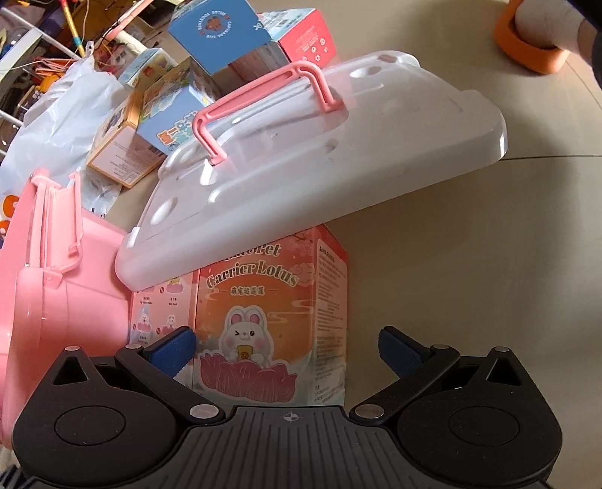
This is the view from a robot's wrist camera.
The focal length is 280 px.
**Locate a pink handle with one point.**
(253,91)

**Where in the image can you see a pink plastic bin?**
(56,308)

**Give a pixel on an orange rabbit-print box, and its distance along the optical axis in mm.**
(270,323), 127 millimeters

